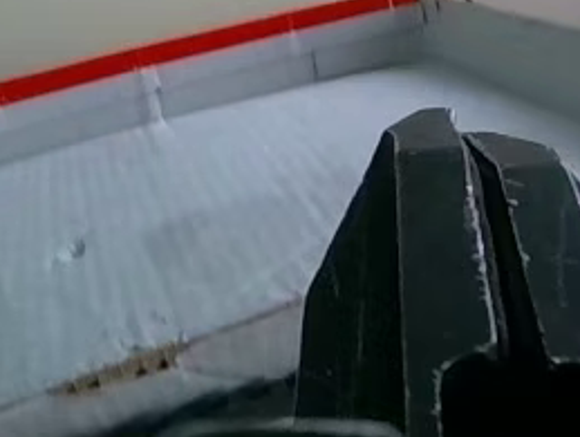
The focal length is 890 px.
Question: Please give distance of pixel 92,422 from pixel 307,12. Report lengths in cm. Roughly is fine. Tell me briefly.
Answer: Roughly 13 centimeters.

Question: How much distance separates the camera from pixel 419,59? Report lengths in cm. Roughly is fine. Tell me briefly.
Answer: Maybe 26 centimeters.

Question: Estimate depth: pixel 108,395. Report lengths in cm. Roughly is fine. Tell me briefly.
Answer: Depth: 16 centimeters.

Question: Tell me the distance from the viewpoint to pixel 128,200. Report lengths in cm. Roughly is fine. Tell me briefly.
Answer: Maybe 21 centimeters.

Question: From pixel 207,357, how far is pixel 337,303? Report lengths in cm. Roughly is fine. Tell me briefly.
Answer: Looks like 10 centimeters.

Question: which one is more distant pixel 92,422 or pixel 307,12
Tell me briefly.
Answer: That would be pixel 307,12.

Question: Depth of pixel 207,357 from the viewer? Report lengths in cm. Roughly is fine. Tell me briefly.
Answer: Around 17 centimeters.

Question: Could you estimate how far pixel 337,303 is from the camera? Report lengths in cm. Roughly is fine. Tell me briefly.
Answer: 7 centimeters or so.

